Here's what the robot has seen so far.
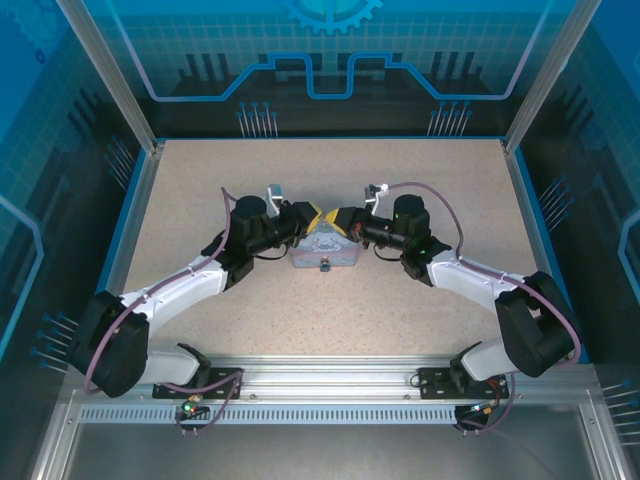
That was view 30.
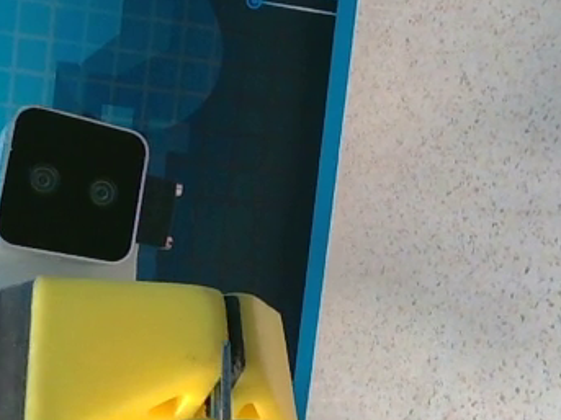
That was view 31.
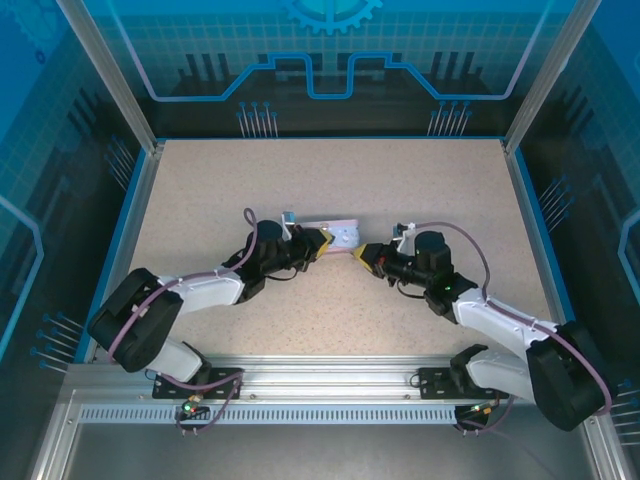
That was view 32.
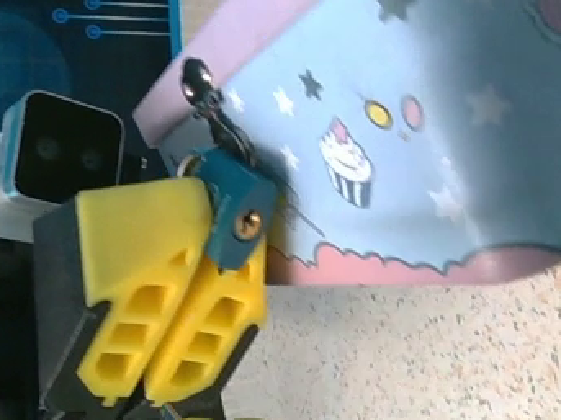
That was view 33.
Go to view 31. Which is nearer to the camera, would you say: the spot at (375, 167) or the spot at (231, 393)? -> The spot at (231, 393).
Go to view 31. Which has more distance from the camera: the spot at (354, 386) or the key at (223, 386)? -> The spot at (354, 386).
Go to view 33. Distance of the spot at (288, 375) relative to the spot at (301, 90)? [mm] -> 377 mm.
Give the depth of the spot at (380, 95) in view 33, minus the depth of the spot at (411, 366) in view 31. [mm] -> -366 mm.
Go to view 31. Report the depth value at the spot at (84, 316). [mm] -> 109 mm.
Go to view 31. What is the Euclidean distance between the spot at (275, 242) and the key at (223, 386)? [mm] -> 639 mm.
